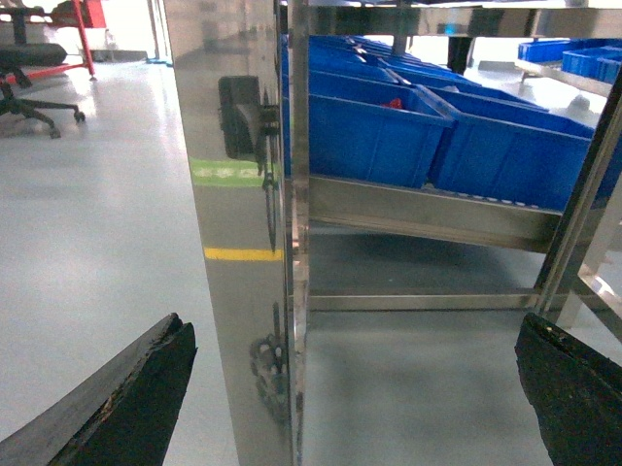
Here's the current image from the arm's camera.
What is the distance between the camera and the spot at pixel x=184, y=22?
The camera is 13.3 centimeters from the spot at pixel x=184, y=22.
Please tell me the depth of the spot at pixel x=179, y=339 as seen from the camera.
It's about 9.0 centimeters away.
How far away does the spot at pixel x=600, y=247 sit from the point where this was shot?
75.9 centimeters from the camera.
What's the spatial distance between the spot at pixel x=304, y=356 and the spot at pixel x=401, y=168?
My estimate is 46.8 centimeters.
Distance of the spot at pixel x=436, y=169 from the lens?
The camera is 87.6 centimeters from the spot at pixel x=436, y=169.
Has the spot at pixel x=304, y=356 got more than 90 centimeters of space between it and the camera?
nope
